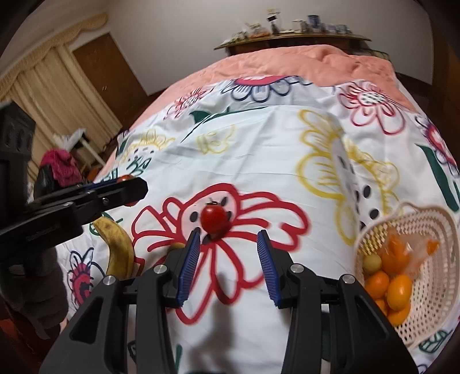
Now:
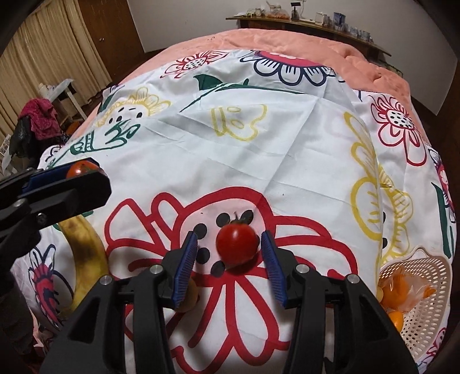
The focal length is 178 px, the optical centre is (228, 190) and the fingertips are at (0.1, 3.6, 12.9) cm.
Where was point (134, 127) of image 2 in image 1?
[147, 160]
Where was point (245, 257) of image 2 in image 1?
[220, 225]
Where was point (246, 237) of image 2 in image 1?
[218, 212]
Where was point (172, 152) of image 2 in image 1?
[174, 171]
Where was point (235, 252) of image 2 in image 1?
[212, 223]
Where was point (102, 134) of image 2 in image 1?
[124, 169]
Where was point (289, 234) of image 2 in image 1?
[251, 204]
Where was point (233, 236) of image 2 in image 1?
[209, 212]
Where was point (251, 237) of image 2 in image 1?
[222, 211]
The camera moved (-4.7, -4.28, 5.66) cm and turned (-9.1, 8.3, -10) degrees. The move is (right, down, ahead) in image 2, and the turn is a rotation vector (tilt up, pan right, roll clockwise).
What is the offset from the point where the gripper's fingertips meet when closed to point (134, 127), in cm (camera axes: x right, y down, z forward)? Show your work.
Same point in image 1: (147, 160)
Lens distortion: too large to triangulate
Depth ≈ 19.8 cm
Right of the camera ≈ -12.4 cm
Down from the camera ≈ -8.3 cm
Offset = (right, down, depth) - fingertips = (-12.4, -8.3, 19.8) - (0.1, 3.6, 12.9) = (-12.5, -11.9, 6.9) cm
Between the fingers? no
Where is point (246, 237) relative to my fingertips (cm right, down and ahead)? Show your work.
Same point in image 1: (218, 212)
Lens distortion: small
Without the rotation = (218, 212) rotated by (9.1, -8.3, 10) degrees = (191, 179)
Parallax in y = 179 - 237 = -58 px
Pixels from centre = 179 - 190 = -11 px
Depth = (focal length * move down - pixels from centre * move ahead) / parallax = (178 * (-4.28) - (-11) * 5.66) / (-58) = (-761.84 - (-62.26)) / (-58) = -699.58 / (-58) = 12.1 cm
Right of the camera = (x - centre x) * depth / focal length = (246 - 228) * 12.1 / 178 = 1.2 cm
Down from the camera = (y - centre y) * depth / focal length = (237 - 190) * 12.1 / 178 = 3.2 cm
Offset = (right, down, depth) - fingertips = (1.2, 3.2, 12.1) - (0.1, 3.6, 12.9) = (1.1, -0.4, -0.8) cm
Between the fingers? yes
